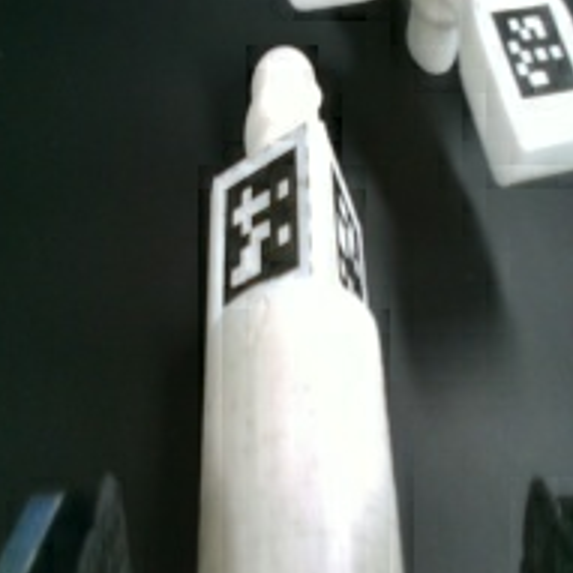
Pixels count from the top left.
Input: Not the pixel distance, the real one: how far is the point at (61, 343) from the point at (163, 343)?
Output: roughly 1.1 in
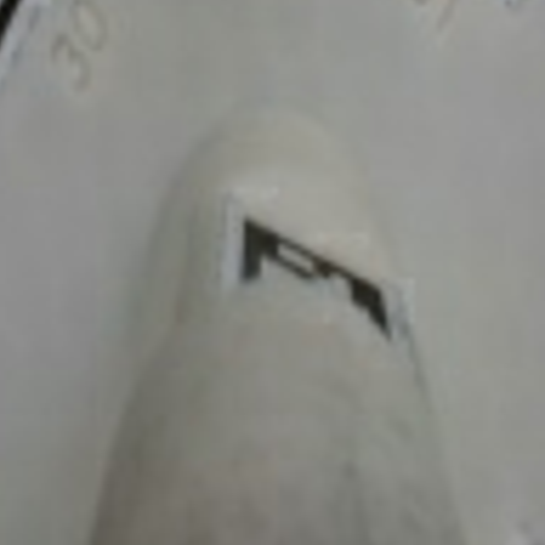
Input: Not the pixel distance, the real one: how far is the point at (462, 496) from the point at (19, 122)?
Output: roughly 3.5 in
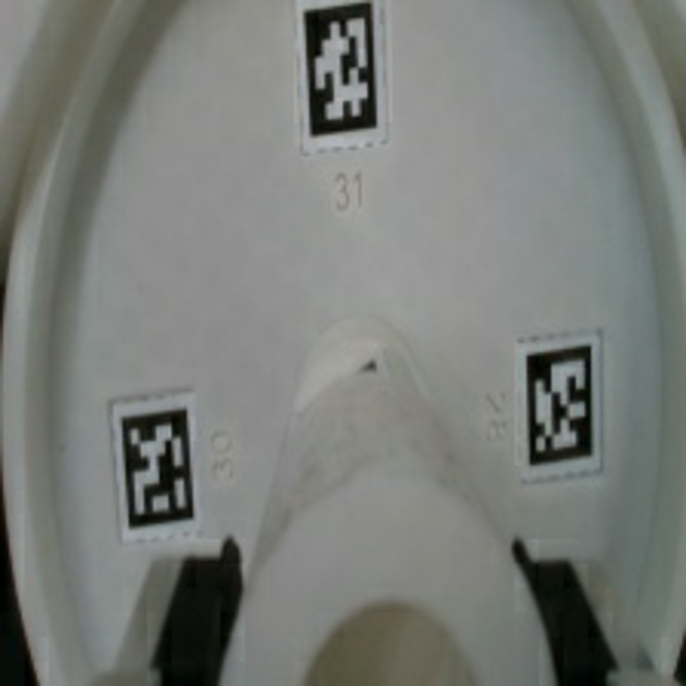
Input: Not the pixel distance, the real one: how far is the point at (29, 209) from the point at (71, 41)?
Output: roughly 1.2 in
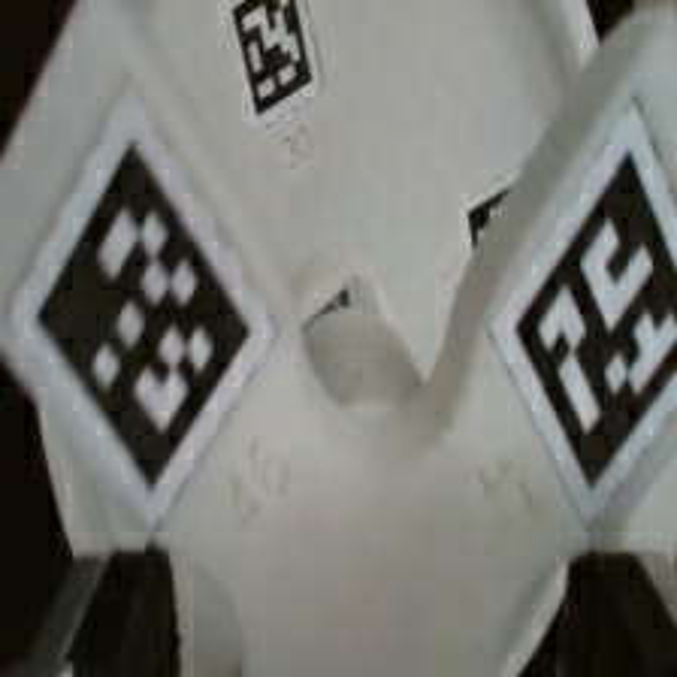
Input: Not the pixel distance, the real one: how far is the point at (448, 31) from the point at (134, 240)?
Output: roughly 5.0 in
